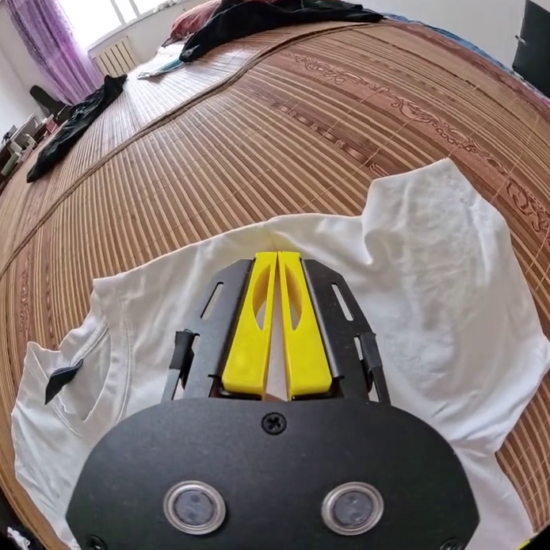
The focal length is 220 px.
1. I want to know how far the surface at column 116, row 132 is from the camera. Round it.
0.52 m
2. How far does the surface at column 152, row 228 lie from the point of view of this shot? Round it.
0.32 m
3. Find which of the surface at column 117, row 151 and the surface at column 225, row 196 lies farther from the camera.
the surface at column 117, row 151
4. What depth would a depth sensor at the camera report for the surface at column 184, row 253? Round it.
0.28 m
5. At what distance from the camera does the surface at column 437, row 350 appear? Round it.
0.20 m
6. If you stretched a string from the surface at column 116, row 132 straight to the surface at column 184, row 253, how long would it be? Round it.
0.63 m
